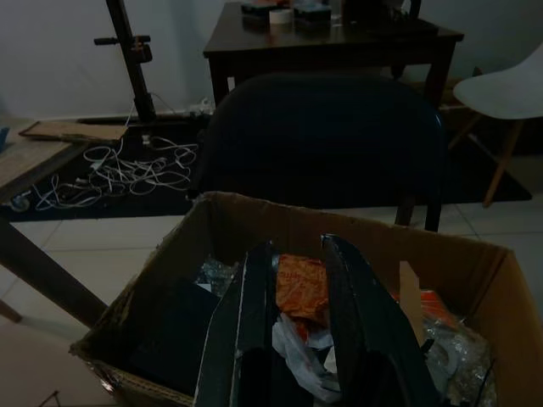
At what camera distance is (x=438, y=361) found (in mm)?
415

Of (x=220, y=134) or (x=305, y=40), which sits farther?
(x=305, y=40)

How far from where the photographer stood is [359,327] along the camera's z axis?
0.071m

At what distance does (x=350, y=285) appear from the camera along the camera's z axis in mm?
81

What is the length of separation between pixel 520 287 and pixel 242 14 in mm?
1302

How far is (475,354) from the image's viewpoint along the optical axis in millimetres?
423

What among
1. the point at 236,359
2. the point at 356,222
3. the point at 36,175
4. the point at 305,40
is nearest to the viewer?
the point at 236,359

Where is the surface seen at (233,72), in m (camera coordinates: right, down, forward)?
(-0.101, -0.340, 0.926)

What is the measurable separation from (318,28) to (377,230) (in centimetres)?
79.6

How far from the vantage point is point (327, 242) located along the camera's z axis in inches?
4.04

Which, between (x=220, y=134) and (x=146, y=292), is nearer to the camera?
(x=146, y=292)

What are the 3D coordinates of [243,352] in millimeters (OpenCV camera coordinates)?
(-5, 28, 65)

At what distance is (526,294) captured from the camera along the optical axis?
0.396 meters

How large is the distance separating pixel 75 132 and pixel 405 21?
99.3 cm

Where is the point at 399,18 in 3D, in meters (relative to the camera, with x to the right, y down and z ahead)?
(0.397, -0.570, 1.089)

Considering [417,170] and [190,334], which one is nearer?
[190,334]

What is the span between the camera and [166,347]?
0.427 metres

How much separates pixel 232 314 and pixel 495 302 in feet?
1.650

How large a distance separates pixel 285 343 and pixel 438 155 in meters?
0.365

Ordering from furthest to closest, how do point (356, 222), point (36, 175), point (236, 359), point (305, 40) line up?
point (305, 40)
point (356, 222)
point (36, 175)
point (236, 359)

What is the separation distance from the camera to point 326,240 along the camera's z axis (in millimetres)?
104

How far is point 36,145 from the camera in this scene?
1.418ft

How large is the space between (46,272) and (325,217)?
440 millimetres
